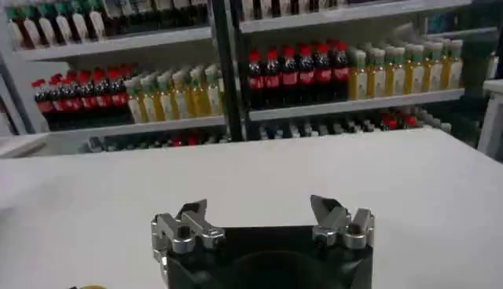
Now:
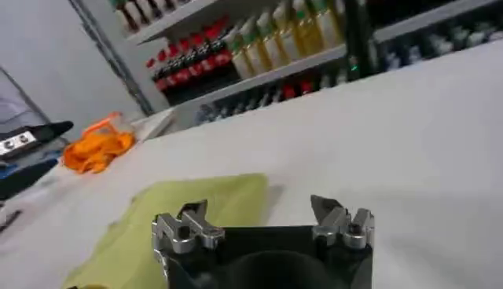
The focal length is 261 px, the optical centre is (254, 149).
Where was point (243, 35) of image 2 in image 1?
[143, 84]
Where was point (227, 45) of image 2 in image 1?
[126, 89]
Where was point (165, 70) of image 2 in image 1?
[53, 94]
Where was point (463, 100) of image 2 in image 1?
[249, 171]
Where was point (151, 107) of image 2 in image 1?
[30, 126]
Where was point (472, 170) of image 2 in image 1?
[222, 214]
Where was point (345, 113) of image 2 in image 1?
[181, 167]
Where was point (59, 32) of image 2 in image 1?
out of view
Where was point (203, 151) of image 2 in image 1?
[53, 179]
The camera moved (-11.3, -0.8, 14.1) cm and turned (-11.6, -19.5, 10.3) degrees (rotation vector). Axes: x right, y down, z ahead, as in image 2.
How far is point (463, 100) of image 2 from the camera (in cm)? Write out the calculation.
Same point in image 1: (249, 171)
Lens distortion: small
With the camera's turn undone = (249, 171) rotated by (11.6, 19.5, -10.3) degrees = (340, 110)
Disparity in x = 340 - 463 = -123 px
Pixels from centre = 340 - 254 = 86 px
Depth = (focal length * move right - pixels from centre * move ahead) / disparity = (261 * (-11.3) - 86 * 14.1) / (-123) = (-2949.3 - 1212.6) / (-123) = -4161.9 / (-123) = 33.8 cm
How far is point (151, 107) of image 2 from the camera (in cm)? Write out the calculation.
Same point in image 1: (30, 126)
Lens distortion: small
With the camera's turn undone = (30, 126) rotated by (11.6, 19.5, -10.3) degrees = (145, 108)
Disparity in x = 145 - 151 = -6 px, too small to triangulate
Estimated depth: about 208.7 cm
